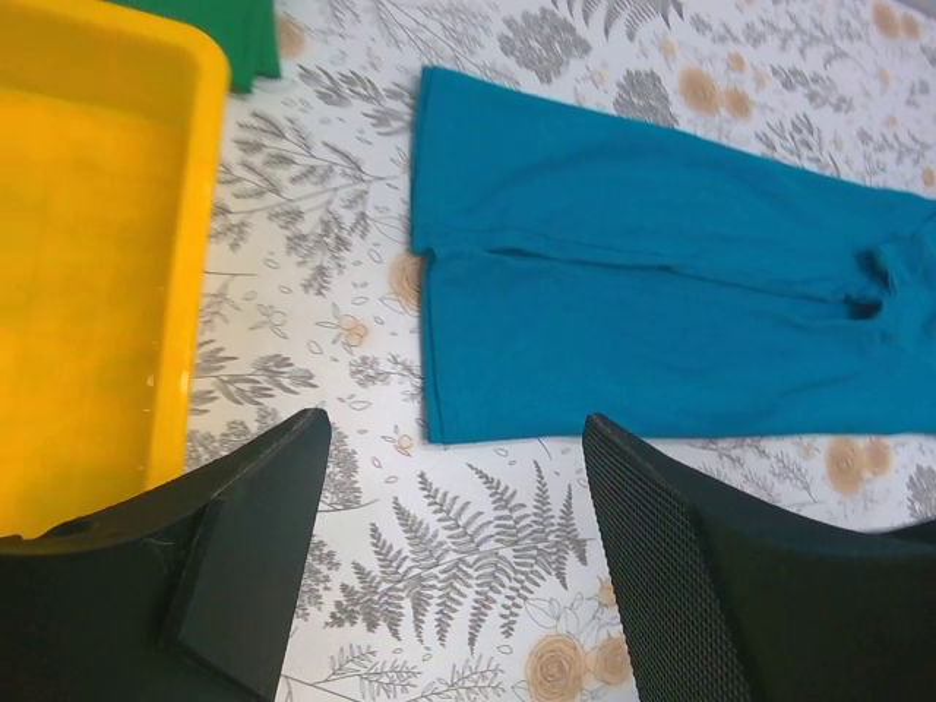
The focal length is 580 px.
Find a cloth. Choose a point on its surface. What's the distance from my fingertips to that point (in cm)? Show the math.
Where the fingertips would meet: pixel (451, 425), depth: about 14.9 cm
Cloth: pixel (674, 284), depth: about 39.8 cm
Forward = object depth - fingertip depth = 39.8 - 14.9 = 24.9 cm
Right of the fingertips: about 15.4 cm
Down from the fingertips: about -6.8 cm
Total distance = sqrt(forward^2 + right^2 + down^2) = sqrt(24.9^2 + 15.4^2 + (-6.8)^2) = 30.1 cm
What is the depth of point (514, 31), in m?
0.384
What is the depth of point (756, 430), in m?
0.406
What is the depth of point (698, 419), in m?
0.388
